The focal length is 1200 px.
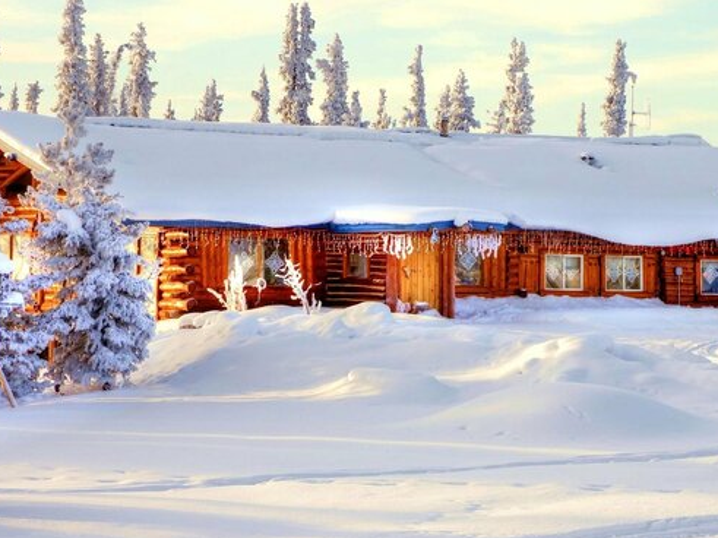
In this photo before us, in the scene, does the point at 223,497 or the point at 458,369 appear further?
the point at 458,369

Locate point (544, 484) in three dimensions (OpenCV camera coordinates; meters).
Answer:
(1.65, 1.92, 10.67)

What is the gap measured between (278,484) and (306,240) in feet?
66.4

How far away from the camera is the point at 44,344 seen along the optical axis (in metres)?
19.3

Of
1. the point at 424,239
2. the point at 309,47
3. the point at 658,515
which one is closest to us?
the point at 658,515

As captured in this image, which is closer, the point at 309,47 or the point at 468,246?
the point at 468,246

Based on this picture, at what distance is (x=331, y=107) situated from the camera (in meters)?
73.3

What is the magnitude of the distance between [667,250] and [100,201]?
62.9 ft

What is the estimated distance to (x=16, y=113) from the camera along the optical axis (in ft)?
112

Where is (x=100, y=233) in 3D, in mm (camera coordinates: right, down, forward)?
(-4206, -582, 19476)

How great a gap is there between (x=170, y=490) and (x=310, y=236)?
20265mm

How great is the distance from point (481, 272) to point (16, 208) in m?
12.8

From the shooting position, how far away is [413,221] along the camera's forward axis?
28.6 metres

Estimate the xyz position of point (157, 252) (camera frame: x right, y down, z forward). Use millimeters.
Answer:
(-5061, -422, 30065)

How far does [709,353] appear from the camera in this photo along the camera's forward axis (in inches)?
894

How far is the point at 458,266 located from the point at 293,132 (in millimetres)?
8284

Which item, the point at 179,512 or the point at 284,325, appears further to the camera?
the point at 284,325

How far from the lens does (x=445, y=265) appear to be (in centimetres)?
3018

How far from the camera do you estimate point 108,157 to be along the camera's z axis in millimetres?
19911

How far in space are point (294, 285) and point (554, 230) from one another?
814 cm

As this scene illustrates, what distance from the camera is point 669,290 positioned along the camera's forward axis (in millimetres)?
34457

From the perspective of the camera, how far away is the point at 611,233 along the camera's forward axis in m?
32.8

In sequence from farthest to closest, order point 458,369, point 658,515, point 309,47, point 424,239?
point 309,47
point 424,239
point 458,369
point 658,515
